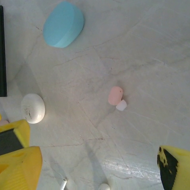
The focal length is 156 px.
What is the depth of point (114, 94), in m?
0.17
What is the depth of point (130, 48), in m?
0.17
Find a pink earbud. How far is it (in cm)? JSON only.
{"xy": [115, 95], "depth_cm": 17.1}
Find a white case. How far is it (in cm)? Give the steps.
Pixel: (33, 108)
Edges: (32, 93), (32, 123)
Apparent size = 123 - 93 = 30 px
Real size: about 4.8 cm
Depth = focal length * real size / apparent size = 156 * 4.8 / 30 = 25.0 cm
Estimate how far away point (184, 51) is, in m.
0.14
